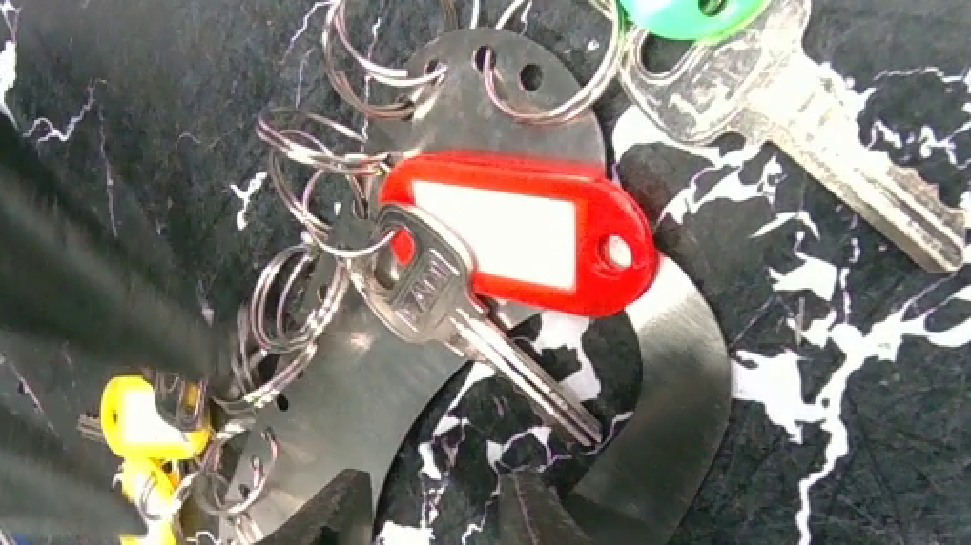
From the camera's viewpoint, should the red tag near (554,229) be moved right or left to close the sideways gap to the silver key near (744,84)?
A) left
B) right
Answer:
B
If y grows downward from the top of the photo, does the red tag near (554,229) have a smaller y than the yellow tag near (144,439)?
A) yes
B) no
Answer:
A
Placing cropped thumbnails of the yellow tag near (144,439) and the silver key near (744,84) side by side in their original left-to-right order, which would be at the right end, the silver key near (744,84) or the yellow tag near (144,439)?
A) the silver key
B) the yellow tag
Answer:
A
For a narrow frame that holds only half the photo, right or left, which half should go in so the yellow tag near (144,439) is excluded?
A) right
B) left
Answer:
A
